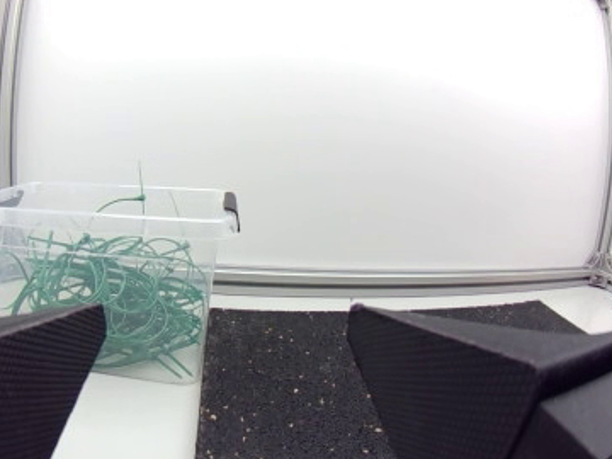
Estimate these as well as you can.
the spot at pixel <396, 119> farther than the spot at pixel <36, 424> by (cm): 57.7
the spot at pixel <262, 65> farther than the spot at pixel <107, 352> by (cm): 24.2
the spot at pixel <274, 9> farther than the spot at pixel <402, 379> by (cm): 46.9
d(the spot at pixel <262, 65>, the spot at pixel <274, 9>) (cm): 10.0
